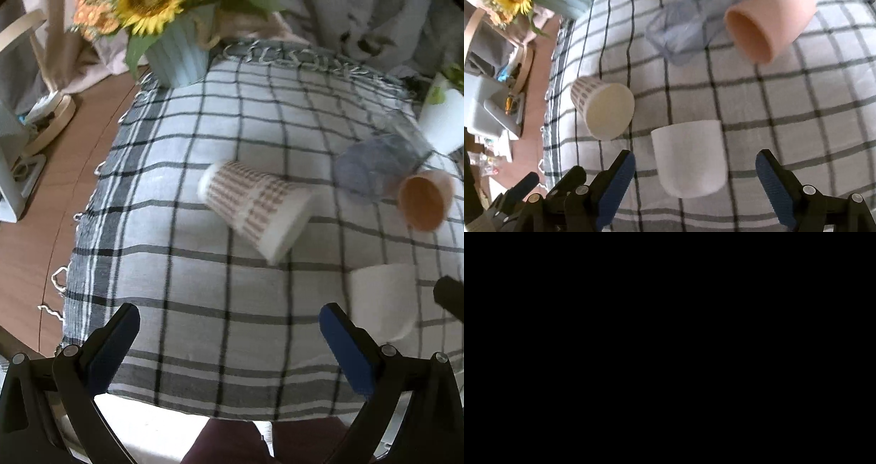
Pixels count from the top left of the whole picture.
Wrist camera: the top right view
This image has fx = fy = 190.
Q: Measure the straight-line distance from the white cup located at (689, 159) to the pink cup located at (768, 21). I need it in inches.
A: Approx. 5.5 in
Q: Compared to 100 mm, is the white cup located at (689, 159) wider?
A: No
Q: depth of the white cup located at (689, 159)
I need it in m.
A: Approx. 0.146 m
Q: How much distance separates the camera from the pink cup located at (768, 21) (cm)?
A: Approx. 15.0 cm
